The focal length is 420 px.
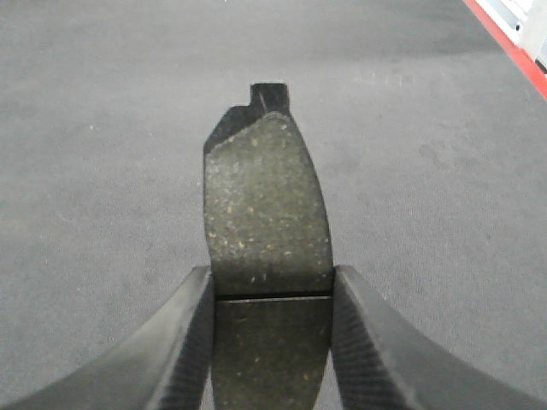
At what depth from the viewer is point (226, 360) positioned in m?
0.115

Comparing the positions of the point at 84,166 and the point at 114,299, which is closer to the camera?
the point at 114,299

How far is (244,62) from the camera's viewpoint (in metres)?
0.664

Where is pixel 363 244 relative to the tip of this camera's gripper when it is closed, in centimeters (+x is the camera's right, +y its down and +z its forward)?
(8.8, 2.2, 29.5)

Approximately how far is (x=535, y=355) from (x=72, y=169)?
49.4 centimetres

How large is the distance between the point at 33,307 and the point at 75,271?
4.4 cm

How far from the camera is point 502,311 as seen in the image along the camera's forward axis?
367 mm

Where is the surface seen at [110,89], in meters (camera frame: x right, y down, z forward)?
(-0.235, -0.148, 0.608)

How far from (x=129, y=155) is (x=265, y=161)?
426mm

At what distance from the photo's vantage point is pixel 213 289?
108 mm

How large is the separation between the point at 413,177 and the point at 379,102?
0.494 ft

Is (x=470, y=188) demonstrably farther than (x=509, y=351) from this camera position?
Yes

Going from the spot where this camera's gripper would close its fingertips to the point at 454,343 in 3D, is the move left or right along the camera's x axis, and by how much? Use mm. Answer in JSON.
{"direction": "right", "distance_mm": 147}

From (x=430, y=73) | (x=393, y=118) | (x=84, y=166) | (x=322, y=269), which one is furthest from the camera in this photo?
(x=430, y=73)

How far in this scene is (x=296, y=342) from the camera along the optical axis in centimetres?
11.6

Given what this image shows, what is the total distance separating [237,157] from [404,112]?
1.643ft

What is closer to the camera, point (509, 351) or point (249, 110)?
point (249, 110)

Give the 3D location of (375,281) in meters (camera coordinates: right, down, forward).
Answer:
(0.093, 0.082, 0.387)

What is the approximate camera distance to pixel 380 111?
573 mm

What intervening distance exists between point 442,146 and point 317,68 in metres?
0.234

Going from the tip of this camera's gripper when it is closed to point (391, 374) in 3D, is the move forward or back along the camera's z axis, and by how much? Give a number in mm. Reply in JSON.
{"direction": "back", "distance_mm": 52}

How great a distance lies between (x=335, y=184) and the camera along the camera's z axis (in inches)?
18.63

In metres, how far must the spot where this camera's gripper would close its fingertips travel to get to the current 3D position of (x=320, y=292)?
0.014

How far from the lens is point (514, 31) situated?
2.432 feet

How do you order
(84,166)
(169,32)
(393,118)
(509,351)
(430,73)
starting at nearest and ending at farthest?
(509,351), (84,166), (393,118), (430,73), (169,32)

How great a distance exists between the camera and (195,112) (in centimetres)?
56.9

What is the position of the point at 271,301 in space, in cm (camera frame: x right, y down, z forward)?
(-0.1, 2.9, 11.2)
